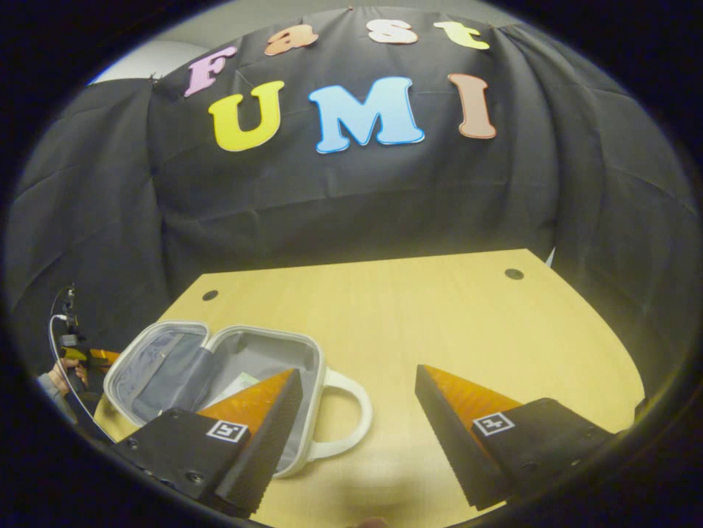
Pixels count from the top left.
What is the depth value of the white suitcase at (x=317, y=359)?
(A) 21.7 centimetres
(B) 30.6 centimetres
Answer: (B) 30.6 centimetres
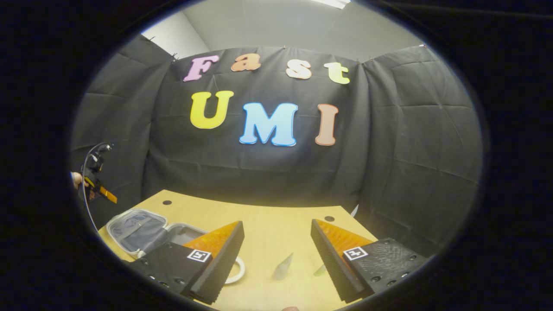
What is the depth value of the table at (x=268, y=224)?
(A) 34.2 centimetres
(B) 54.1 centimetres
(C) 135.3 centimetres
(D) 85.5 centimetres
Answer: (B) 54.1 centimetres
